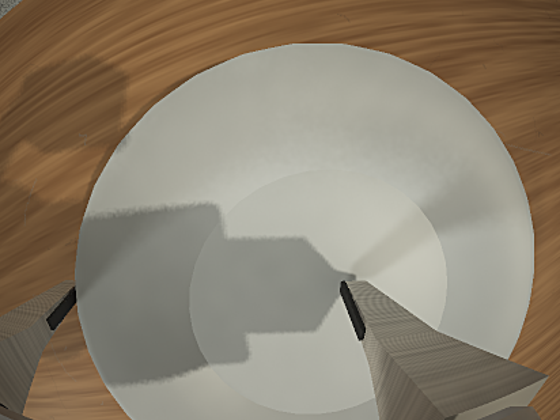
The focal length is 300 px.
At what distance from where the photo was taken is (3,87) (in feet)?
0.279

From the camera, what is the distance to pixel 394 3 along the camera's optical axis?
0.301ft

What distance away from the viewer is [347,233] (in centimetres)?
9.3

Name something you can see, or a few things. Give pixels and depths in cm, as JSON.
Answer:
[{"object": "plate", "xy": [276, 238], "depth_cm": 9.2}]

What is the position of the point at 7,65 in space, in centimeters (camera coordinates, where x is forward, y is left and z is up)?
(8.4, 12.2, 6.8)

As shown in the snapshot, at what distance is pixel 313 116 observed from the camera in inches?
3.25

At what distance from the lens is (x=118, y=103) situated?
0.295 ft

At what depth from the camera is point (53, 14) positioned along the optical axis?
8.4 centimetres

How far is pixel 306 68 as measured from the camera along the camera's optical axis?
77mm

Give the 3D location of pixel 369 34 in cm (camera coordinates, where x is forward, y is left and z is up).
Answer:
(9.2, -3.2, 6.3)

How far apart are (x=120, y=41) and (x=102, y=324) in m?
0.100

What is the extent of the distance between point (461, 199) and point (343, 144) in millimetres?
45

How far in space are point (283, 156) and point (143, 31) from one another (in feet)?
0.231

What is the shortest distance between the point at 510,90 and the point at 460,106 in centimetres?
5.1

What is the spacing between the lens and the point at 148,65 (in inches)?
3.52
